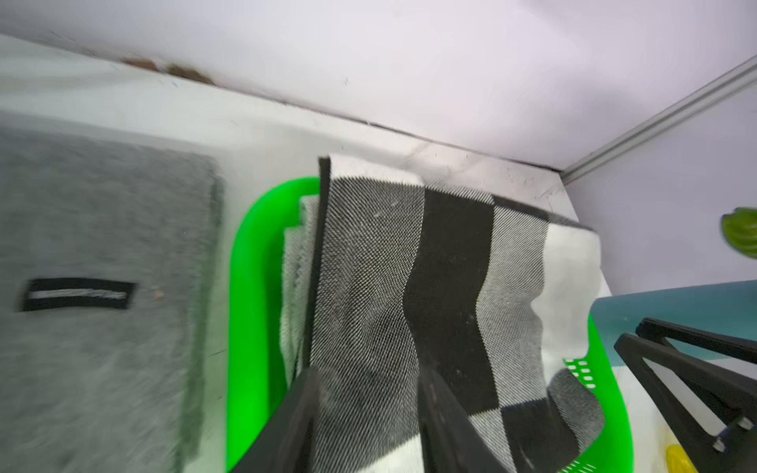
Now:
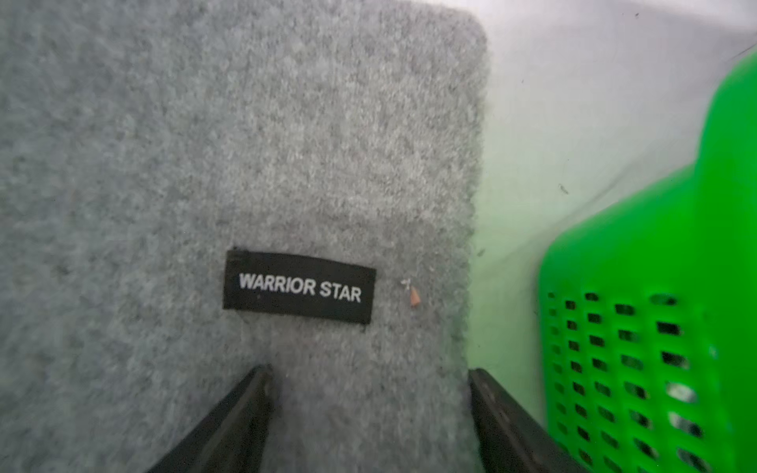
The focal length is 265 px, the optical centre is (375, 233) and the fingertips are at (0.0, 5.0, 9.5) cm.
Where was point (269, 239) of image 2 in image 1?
[61, 271]
